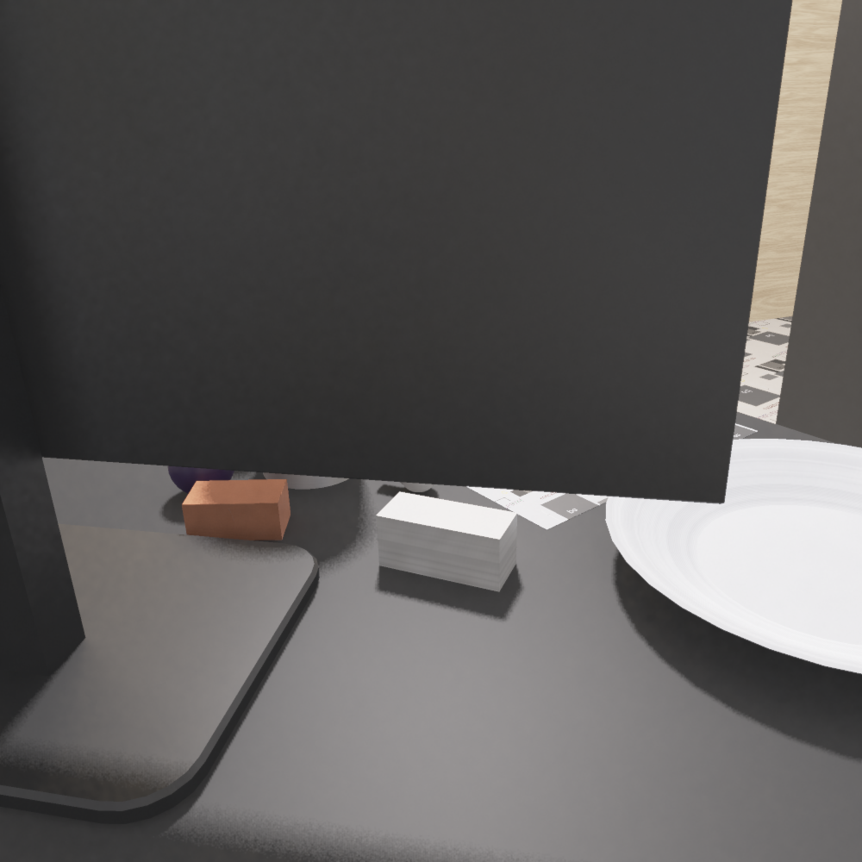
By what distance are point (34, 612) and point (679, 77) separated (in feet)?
0.97

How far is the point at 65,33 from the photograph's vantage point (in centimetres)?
24.5

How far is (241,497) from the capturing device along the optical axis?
0.43 m

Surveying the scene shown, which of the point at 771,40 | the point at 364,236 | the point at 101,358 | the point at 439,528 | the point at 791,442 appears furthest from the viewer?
the point at 791,442

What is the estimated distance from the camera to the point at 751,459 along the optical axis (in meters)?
0.47

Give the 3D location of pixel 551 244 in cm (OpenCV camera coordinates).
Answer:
(3.7, -5.7, 24.0)

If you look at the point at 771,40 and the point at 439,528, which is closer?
the point at 771,40

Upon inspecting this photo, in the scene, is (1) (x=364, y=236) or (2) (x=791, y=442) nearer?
(1) (x=364, y=236)

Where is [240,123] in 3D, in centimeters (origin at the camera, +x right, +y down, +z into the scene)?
(-5.9, -9.5, 24.5)

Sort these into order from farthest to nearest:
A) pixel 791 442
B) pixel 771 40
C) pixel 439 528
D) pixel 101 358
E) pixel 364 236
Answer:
1. pixel 791 442
2. pixel 439 528
3. pixel 101 358
4. pixel 364 236
5. pixel 771 40

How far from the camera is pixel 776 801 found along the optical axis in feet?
0.88

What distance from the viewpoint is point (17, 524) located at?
0.978 feet

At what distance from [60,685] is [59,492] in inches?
8.20

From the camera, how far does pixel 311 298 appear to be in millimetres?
263

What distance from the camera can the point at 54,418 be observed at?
30.3 centimetres

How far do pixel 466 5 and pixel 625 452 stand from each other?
143mm

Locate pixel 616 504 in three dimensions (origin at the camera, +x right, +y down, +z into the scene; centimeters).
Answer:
(9.7, 3.9, 41.3)

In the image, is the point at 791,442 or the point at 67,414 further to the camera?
the point at 791,442

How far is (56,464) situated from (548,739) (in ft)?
1.29

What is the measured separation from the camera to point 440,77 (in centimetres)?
22.8

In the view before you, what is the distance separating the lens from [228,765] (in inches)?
11.34

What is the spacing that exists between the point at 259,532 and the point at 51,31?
10.26 inches

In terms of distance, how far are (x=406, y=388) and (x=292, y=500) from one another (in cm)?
22.9
